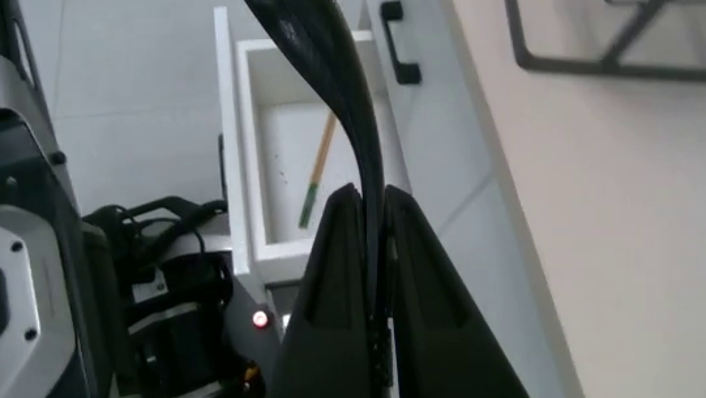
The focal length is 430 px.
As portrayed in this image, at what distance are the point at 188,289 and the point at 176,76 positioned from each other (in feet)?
2.263

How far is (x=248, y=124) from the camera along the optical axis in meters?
0.558

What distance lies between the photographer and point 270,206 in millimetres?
668

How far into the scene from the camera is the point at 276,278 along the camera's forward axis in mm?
589

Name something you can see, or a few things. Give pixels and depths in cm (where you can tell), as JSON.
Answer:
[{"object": "chopstick", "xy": [317, 171], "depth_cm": 67.8}, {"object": "open drawer", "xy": [229, 133], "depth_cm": 51.3}, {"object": "black spoon", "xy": [317, 68]}]

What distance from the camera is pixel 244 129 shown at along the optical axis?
553mm

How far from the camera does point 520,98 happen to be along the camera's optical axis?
9.88 inches

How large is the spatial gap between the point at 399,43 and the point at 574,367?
0.339 m

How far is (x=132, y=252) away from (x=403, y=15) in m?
0.597

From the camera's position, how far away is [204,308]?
2.512ft

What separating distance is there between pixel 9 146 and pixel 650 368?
411 mm

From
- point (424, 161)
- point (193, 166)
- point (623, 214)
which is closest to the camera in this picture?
point (623, 214)

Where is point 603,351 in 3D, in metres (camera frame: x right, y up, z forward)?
(0.119, -0.073, 0.201)

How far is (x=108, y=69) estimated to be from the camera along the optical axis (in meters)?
1.197

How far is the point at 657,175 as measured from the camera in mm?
239

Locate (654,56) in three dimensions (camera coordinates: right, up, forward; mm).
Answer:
(182, 86, 261)

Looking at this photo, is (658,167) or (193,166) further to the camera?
(193,166)

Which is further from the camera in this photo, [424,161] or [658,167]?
[424,161]
